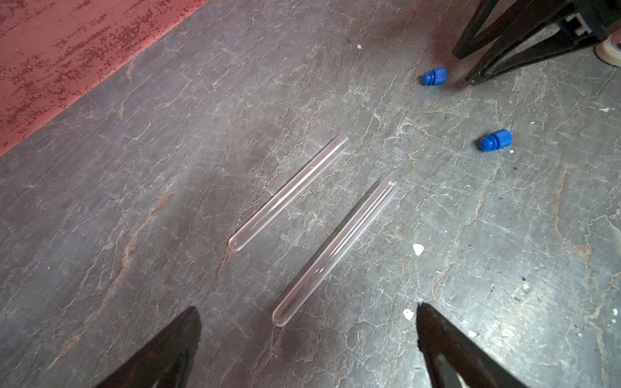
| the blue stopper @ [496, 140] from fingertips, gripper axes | right by 16.9 cm, up by 3.9 cm, forward by 13.2 cm |
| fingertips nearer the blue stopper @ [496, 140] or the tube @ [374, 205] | tube |
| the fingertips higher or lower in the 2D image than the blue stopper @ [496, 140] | lower |
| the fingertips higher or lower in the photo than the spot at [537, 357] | higher |
